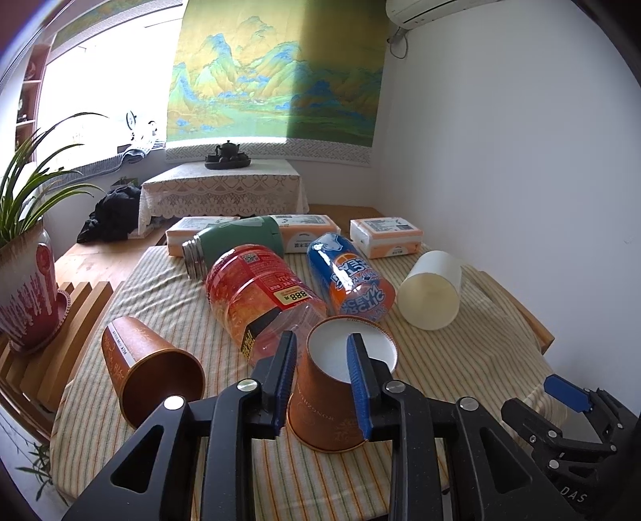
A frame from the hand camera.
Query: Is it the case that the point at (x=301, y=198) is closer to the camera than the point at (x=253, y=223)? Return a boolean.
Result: false
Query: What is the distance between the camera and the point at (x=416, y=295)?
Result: 26.2 cm
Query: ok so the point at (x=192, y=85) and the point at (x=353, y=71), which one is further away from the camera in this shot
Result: the point at (x=353, y=71)
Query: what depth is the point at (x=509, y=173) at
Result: 68.4 cm
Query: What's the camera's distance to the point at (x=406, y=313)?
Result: 27.8 cm
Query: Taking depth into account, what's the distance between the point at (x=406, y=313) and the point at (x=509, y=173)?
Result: 85.5 cm
